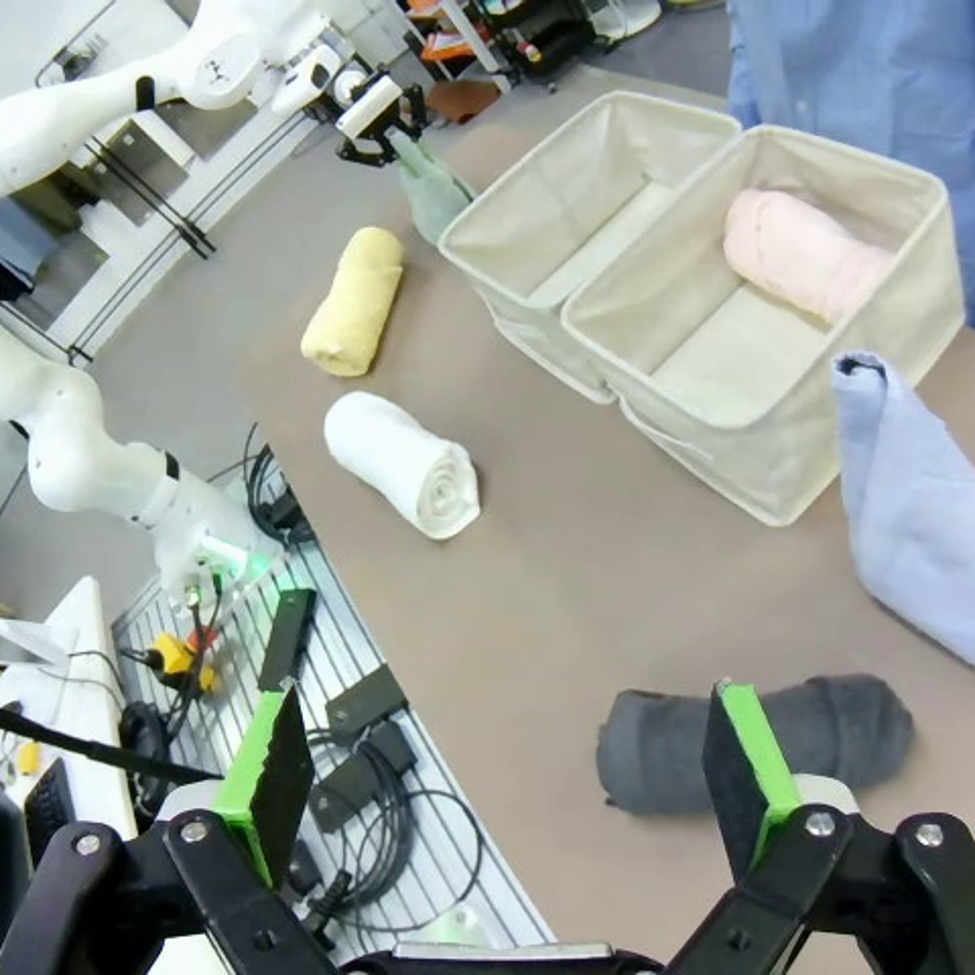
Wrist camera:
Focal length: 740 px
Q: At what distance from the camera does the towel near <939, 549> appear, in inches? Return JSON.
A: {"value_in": 15.7}
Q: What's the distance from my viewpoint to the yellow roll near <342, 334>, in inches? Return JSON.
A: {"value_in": 35.0}
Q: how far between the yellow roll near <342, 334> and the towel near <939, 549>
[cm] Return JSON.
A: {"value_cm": 71.5}
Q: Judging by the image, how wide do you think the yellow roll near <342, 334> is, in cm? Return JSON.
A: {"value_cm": 8.1}
